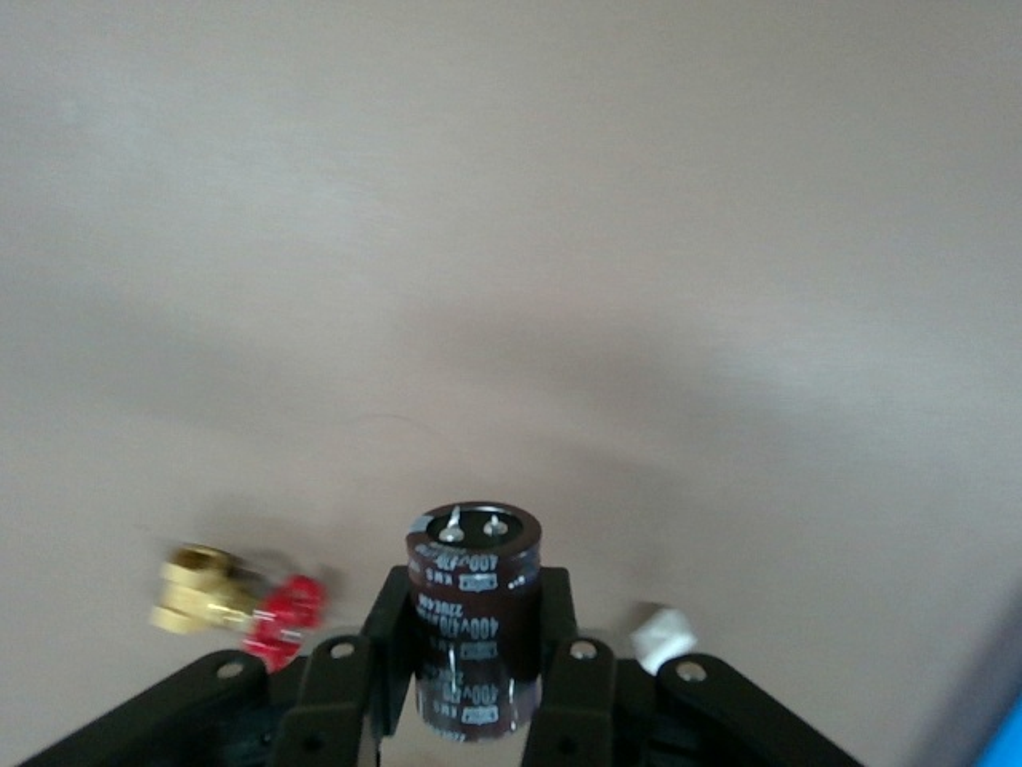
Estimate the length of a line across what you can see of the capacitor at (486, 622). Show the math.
Physical size ≈ 2.6 cm
Opposite edges: (419, 622), (538, 622)
Size in the image = 538 − 419 = 119 px
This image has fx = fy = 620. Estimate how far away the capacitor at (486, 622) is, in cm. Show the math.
Distance from the camera = focal length × physical size ÷ size in the image = 620 × 2.6 ÷ 119 = 13.5 cm
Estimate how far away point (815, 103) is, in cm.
28.8
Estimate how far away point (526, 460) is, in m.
0.31
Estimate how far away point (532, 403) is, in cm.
30.7
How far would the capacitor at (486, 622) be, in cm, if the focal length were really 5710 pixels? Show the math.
Distance from the camera = focal length × physical size ÷ size in the image = 5710 × 2.6 ÷ 119 = 124.8 cm
